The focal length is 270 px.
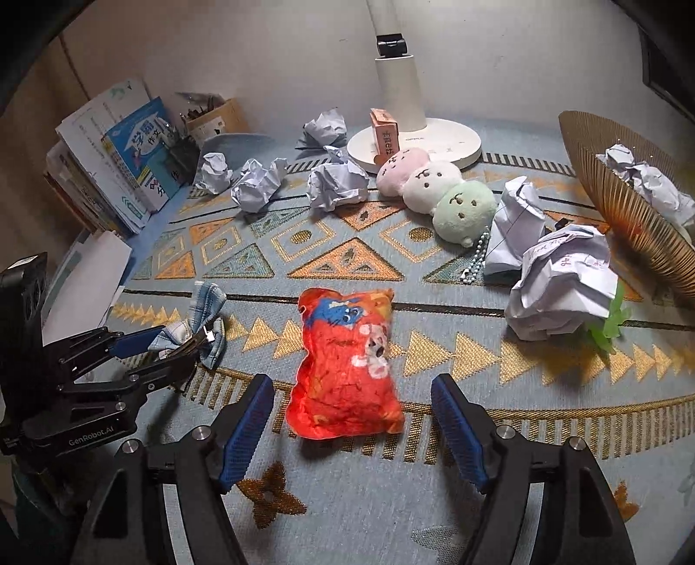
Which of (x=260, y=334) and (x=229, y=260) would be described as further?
(x=229, y=260)

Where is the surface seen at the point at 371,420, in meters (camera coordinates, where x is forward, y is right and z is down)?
(0.111, 0.009, 0.050)

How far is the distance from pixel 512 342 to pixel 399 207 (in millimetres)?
143

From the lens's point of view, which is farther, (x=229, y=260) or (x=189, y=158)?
(x=189, y=158)

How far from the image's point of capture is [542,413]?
0.104m

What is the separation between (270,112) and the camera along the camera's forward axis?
1.115ft

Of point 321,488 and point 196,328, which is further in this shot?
point 196,328

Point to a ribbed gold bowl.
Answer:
(625,217)

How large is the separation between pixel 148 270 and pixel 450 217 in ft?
1.159

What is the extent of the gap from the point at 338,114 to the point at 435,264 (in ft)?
0.853

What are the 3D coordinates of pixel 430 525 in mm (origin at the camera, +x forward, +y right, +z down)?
(91, 37, 102)

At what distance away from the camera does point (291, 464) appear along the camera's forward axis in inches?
4.83

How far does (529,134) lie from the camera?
0.254 metres

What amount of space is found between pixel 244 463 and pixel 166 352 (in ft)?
0.463

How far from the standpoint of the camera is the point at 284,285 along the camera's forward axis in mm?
195

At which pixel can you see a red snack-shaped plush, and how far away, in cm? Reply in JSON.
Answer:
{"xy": [345, 370], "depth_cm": 11.8}

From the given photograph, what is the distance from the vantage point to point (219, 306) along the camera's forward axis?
17.4 centimetres

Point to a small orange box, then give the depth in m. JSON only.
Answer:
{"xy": [384, 134], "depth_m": 0.208}

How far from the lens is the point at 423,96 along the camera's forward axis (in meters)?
0.278

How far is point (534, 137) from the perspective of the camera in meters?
0.248
